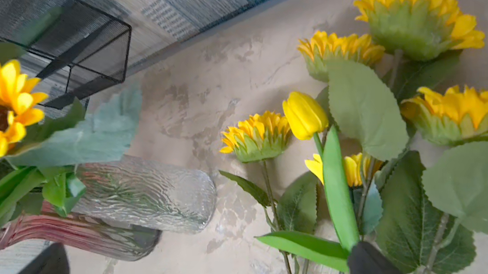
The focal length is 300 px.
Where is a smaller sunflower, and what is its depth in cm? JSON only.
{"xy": [470, 114], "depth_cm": 20.8}
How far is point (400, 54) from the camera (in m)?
0.27
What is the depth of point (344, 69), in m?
0.26
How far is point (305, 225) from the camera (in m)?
0.30
